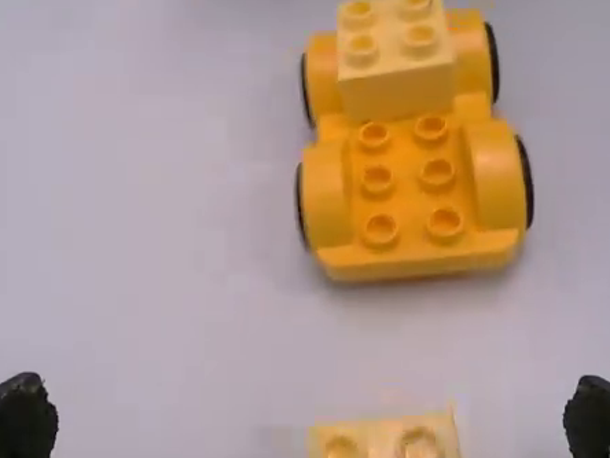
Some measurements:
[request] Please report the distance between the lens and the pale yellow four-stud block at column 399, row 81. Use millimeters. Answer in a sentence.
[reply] The pale yellow four-stud block at column 399, row 81 is at a depth of 147 mm.
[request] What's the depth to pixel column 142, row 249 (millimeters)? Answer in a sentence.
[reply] In camera coordinates, pixel column 142, row 249 has a depth of 180 mm.
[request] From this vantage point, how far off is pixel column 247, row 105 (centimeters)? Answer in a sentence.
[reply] The camera is separated from pixel column 247, row 105 by 20.7 cm.
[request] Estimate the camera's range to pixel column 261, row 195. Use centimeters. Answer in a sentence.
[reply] Looking through the camera, pixel column 261, row 195 is about 18.1 cm away.
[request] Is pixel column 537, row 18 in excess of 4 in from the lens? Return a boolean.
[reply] True
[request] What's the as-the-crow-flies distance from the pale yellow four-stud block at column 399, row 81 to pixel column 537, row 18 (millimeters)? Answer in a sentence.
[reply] The Euclidean distance from the pale yellow four-stud block at column 399, row 81 to pixel column 537, row 18 measures 88 mm.
